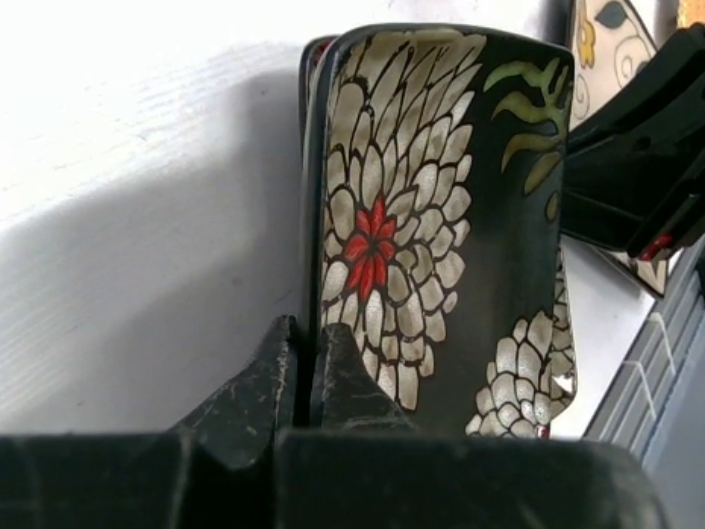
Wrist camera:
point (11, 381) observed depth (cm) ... 16.4
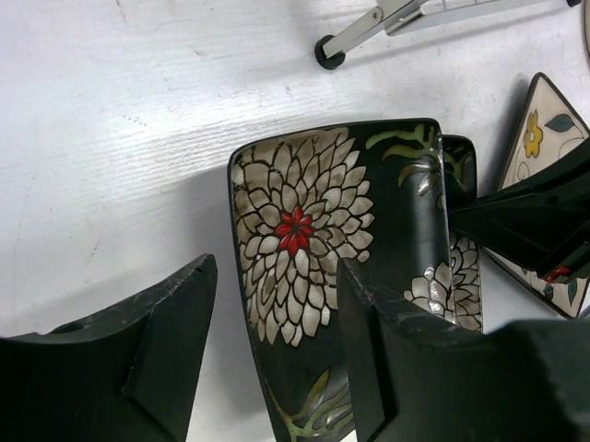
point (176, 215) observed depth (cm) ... 22.4
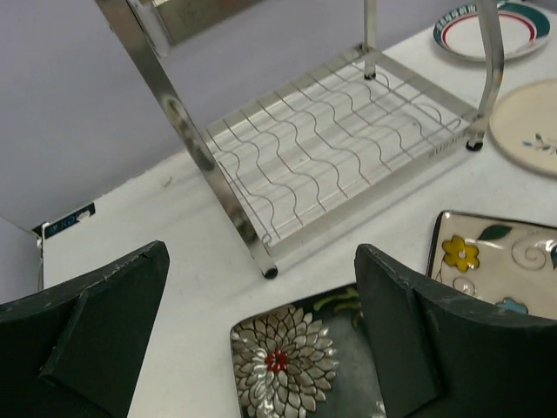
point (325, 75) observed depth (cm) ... 65.7
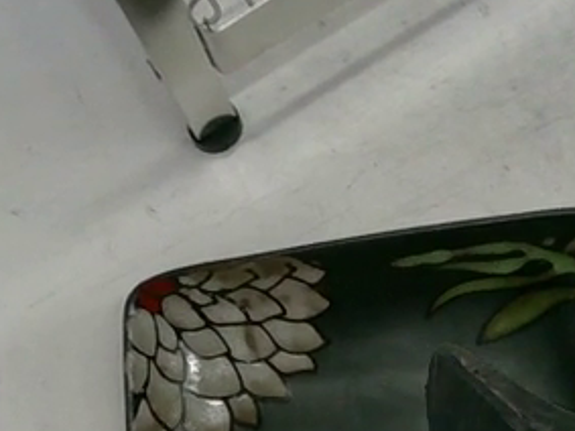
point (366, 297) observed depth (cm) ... 30.7
